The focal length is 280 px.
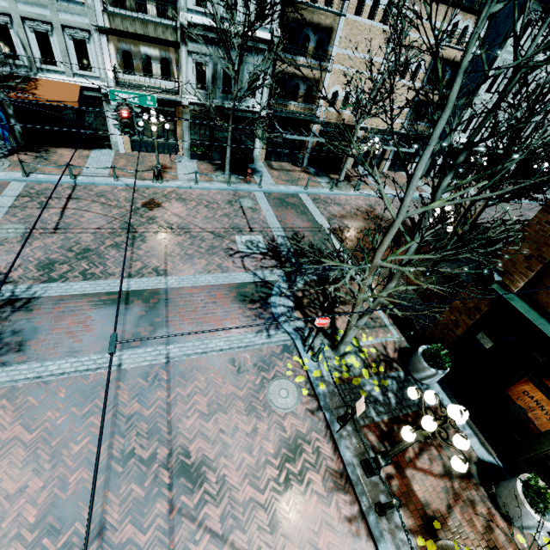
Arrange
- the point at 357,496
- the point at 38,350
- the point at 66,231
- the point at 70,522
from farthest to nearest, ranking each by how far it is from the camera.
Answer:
the point at 66,231
the point at 38,350
the point at 357,496
the point at 70,522

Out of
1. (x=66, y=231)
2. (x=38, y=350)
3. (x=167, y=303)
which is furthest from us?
(x=66, y=231)

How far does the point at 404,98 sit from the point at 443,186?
2015 centimetres

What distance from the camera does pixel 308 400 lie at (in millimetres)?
8258

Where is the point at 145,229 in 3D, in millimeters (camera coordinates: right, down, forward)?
(-6026, -2142, 12812)

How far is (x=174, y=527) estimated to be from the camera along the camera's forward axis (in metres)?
5.73

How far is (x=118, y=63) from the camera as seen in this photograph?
15.4 metres

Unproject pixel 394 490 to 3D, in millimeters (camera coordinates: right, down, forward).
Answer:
(2992, 5373, 6863)

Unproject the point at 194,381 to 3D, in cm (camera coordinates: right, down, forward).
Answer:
(-235, 310, 804)

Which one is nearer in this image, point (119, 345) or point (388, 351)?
point (119, 345)

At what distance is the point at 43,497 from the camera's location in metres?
5.70

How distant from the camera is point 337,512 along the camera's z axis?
253 inches

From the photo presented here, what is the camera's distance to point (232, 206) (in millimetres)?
15797

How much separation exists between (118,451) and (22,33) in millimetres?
19531

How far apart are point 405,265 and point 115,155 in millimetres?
18574

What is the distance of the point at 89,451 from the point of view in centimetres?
639

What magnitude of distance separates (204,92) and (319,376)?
1789 cm

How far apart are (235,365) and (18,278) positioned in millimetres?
8156

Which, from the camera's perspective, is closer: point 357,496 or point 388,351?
point 357,496

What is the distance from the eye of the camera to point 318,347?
31.3 ft

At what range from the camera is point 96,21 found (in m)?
13.9

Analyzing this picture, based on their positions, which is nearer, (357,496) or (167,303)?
(357,496)

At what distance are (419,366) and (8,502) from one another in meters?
10.8
